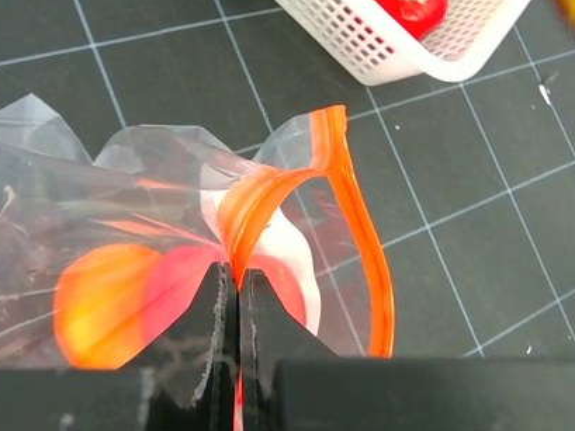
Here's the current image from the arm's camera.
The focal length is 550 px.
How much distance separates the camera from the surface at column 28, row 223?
Its depth is about 34 cm.
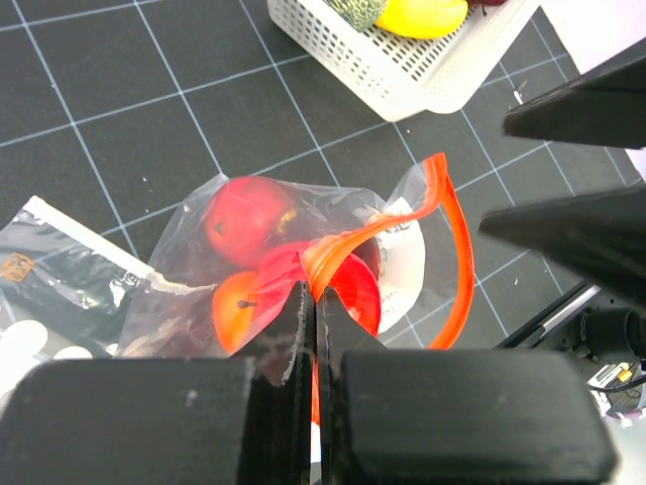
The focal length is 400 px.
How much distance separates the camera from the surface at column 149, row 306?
Its depth is about 35 cm.
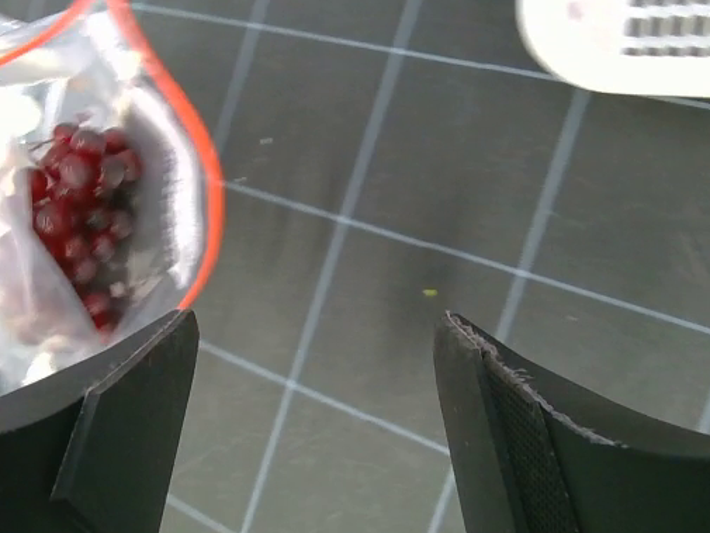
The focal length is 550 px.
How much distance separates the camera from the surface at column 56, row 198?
Its depth is about 38 cm.
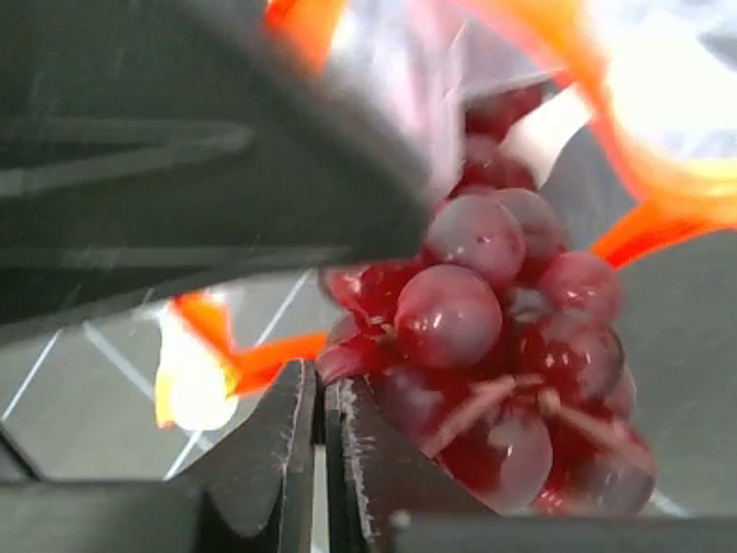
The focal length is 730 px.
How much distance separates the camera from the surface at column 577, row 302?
Its depth is about 14 cm.
